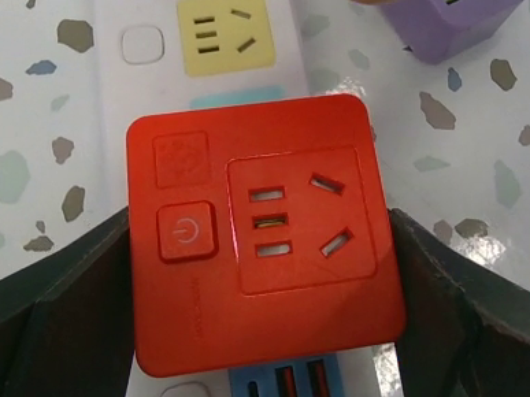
Query: If both were identical tools, which would look larger to this wrist camera, the white power strip at (195, 15) or the red cube socket?
Result: the red cube socket
Query: Starting at the red cube socket and applying the offset to the purple power strip at (441, 22) twice, on which side of the purple power strip at (441, 22) do you land, right or left?
Result: right
Query: In a mirror-image copy of this photo, is the purple power strip at (441, 22) to the right or left of the red cube socket?
Result: left
Query: In a nearest-first ordering of the red cube socket and the purple power strip at (441, 22) by distance from the camera, would placing the purple power strip at (441, 22) second be wrong or correct?
Result: correct
